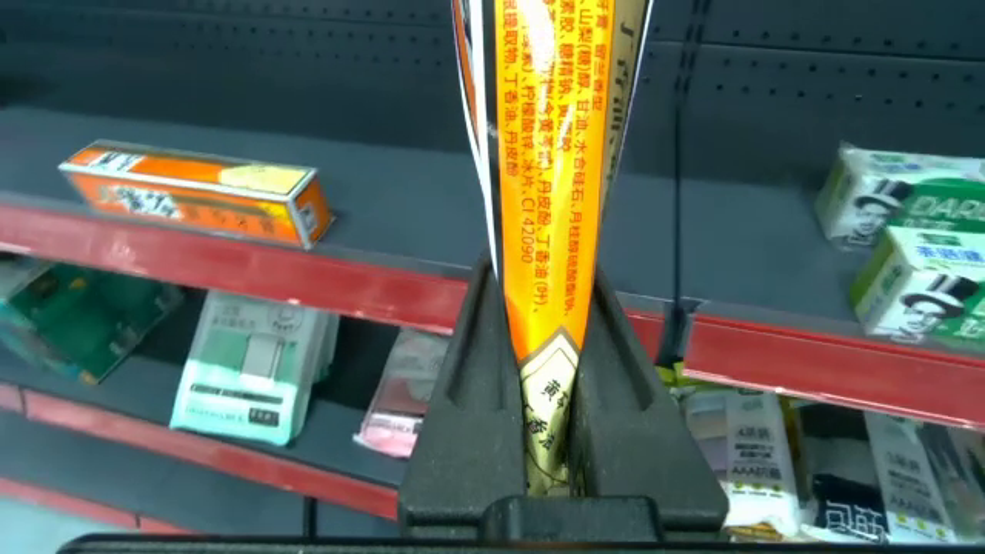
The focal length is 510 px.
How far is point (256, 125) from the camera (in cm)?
52.6
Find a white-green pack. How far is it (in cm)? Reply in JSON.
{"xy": [262, 354], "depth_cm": 71.6}
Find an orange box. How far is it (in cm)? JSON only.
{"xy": [243, 199], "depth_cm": 34.1}
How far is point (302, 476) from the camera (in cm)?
68.7
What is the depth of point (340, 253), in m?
0.355
